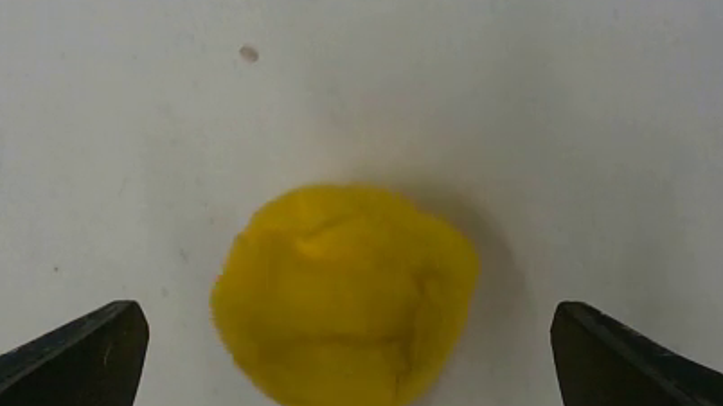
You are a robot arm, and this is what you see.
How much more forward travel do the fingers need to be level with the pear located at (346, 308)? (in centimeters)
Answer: 0.6
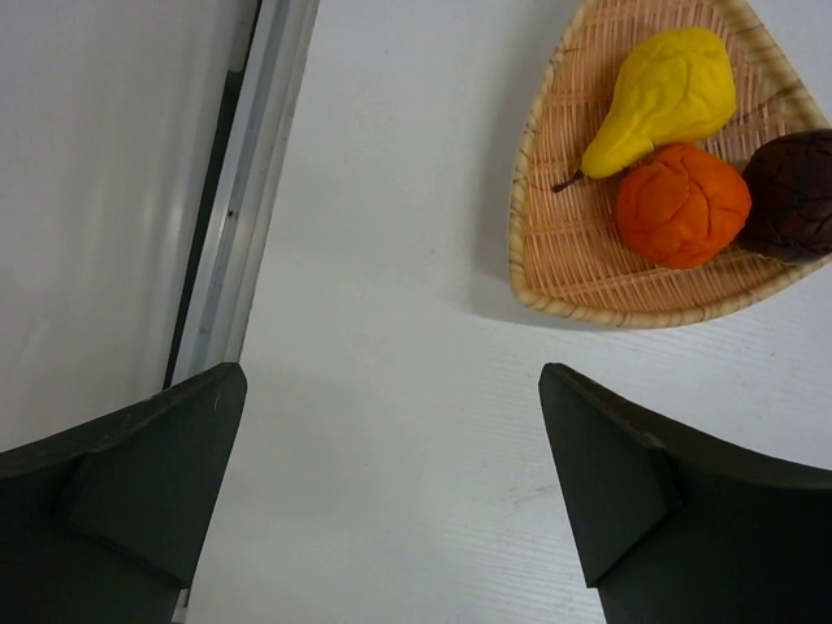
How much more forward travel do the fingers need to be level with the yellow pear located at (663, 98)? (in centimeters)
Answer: 17.9
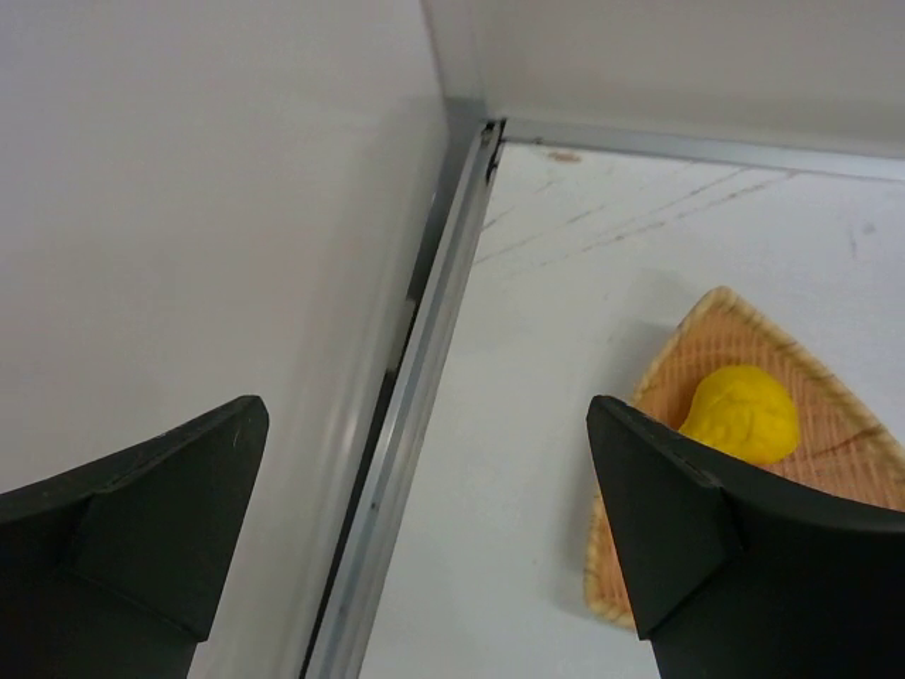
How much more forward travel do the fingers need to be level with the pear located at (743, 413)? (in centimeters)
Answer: 9.7
